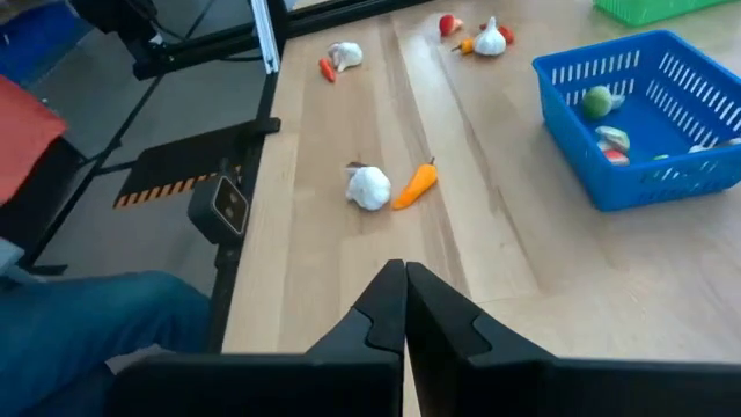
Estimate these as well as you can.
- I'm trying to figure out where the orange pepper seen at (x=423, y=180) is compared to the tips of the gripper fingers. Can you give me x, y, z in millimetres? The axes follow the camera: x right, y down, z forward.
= (34, -46, 220)
